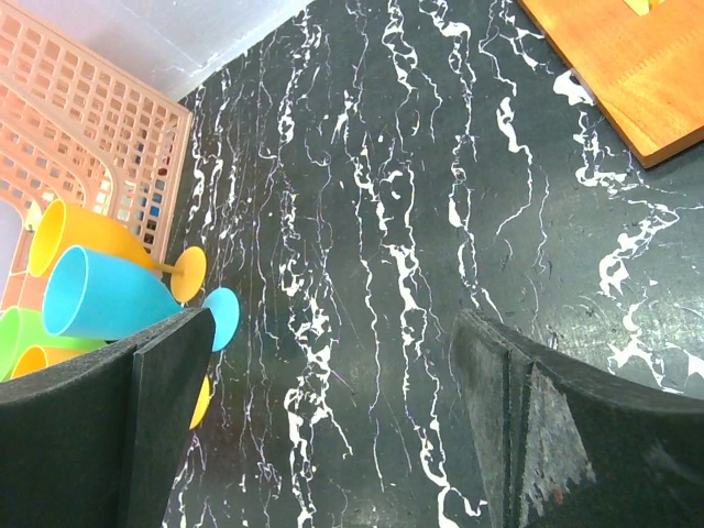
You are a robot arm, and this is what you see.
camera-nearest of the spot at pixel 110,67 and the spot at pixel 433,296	the spot at pixel 433,296
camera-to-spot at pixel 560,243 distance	302 mm
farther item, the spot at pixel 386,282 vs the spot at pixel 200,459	the spot at pixel 200,459
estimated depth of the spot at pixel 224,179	571 mm
